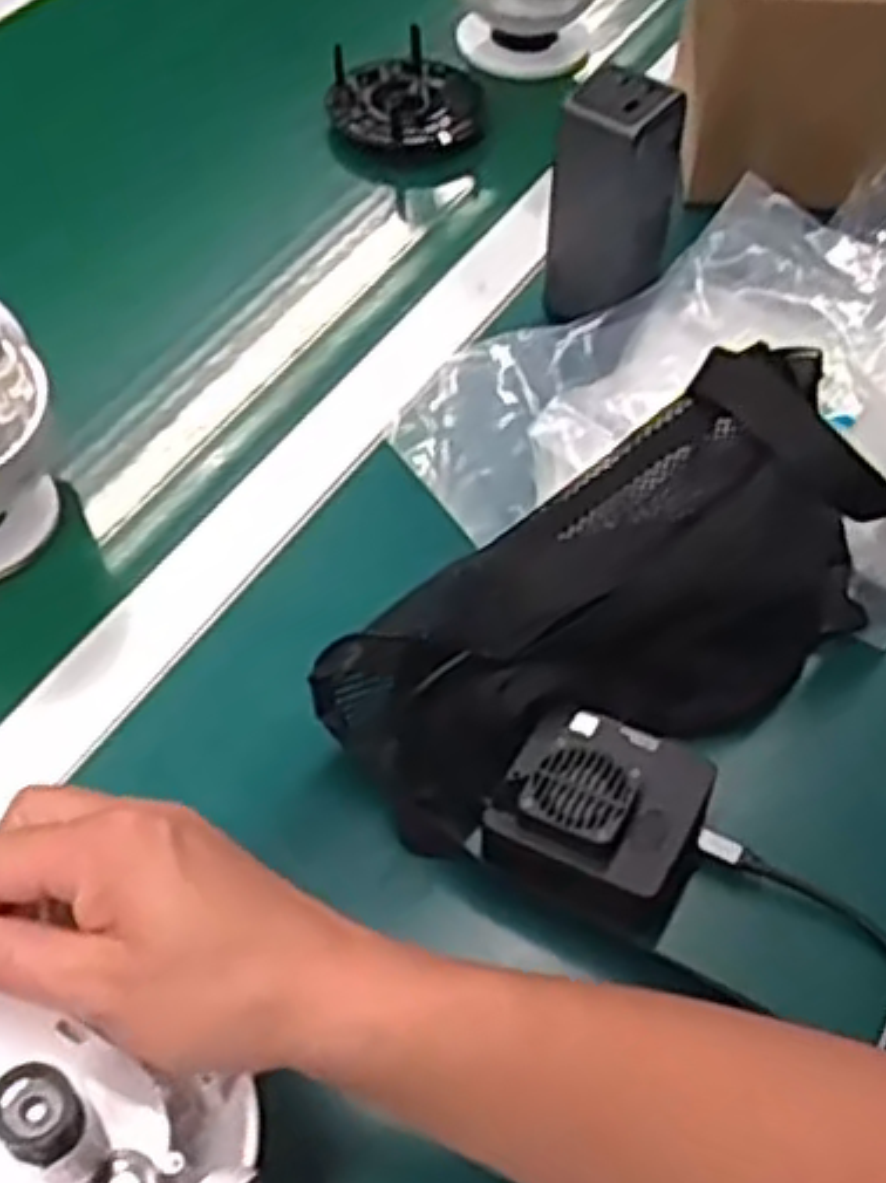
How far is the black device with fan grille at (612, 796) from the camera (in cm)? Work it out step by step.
Edge pixels: (506, 773), (700, 833)
True span ≈ 8.3 cm
Apparent span = √((700 - 506)² + (833 - 773)²) = 203 px
Focal length ≈ 1310 px
Depth = focal length · true span / apparent span = 1310 · 8.3 / 203 = 53.6 cm
